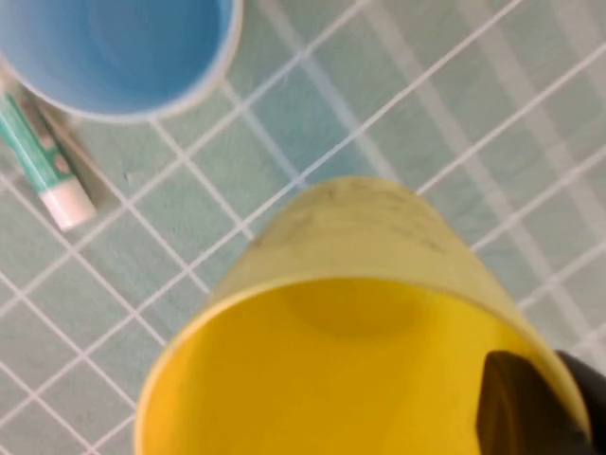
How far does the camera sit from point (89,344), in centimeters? 33.5 centimeters
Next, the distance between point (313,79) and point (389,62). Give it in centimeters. 4.1 centimeters
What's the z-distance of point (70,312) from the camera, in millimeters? 329 millimeters
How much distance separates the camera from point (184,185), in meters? 0.313 meters
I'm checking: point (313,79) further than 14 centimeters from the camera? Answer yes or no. yes
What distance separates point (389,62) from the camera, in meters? 0.302 meters
